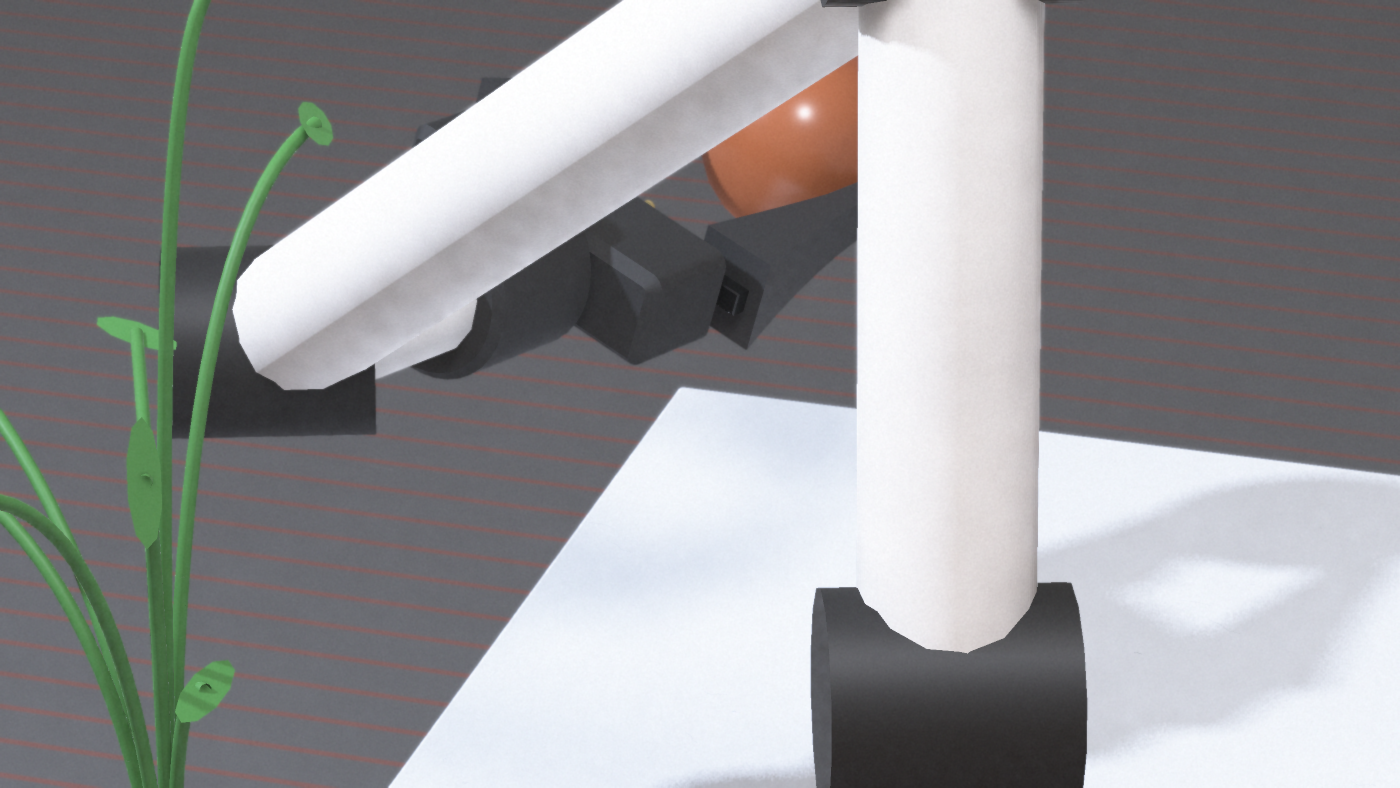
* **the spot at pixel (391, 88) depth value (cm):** 421
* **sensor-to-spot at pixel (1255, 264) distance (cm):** 385
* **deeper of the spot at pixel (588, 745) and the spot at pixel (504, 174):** spot at pixel (588, 745)
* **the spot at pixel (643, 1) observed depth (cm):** 127
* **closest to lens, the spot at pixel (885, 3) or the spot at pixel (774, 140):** spot at pixel (885, 3)
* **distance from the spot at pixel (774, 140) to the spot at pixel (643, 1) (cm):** 37
